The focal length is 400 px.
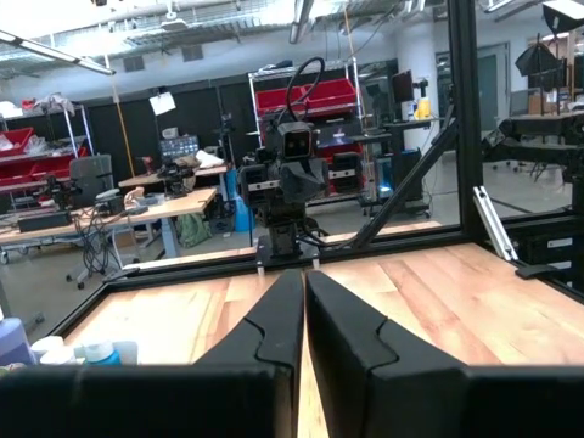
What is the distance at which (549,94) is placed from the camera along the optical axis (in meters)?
4.78

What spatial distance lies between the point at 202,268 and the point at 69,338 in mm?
279

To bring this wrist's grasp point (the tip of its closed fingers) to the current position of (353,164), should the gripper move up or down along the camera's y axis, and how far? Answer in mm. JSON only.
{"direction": "up", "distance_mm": 107}

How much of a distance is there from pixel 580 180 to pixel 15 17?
4.86 meters

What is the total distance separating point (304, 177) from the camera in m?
0.56

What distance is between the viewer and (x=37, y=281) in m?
3.66

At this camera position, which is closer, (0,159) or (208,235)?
(208,235)

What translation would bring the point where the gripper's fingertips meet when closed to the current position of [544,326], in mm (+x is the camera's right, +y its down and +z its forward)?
(288, 105, 359)

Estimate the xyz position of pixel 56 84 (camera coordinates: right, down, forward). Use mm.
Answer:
(-2894, -1654, 4653)

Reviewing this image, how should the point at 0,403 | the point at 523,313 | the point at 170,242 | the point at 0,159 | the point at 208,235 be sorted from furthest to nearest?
the point at 0,159 → the point at 208,235 → the point at 170,242 → the point at 523,313 → the point at 0,403

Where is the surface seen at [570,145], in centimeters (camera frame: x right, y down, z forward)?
(52.5, -13.9, 77.3)

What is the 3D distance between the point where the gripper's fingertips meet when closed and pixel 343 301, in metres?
0.03

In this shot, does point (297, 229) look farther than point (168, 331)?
Yes

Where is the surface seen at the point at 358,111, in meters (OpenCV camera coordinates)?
(0.736, -1.210, 4.488)

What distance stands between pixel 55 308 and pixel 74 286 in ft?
1.43

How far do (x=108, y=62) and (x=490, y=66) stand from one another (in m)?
4.58

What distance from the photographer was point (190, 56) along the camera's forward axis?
15.554 feet

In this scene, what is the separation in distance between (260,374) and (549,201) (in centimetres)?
440.4

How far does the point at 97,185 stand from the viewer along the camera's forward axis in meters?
3.43

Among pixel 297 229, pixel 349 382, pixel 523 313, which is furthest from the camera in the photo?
pixel 297 229

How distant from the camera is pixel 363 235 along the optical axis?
0.78 m

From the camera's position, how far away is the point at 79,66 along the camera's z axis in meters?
4.60

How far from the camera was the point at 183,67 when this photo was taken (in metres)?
4.75

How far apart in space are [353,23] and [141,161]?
3051 mm

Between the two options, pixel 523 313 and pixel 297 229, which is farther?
pixel 297 229

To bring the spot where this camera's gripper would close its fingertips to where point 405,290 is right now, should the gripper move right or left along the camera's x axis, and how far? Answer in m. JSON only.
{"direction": "right", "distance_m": 0.170}

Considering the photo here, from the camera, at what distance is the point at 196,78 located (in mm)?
4789
